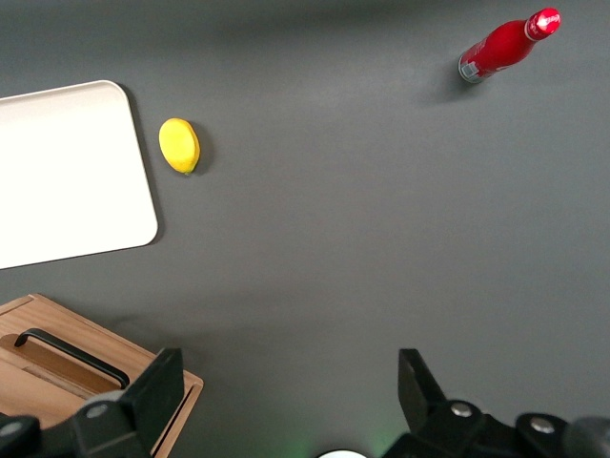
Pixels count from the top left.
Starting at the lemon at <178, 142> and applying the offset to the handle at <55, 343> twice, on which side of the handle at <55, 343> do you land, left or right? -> left
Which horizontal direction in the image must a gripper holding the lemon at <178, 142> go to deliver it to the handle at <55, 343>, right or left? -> left
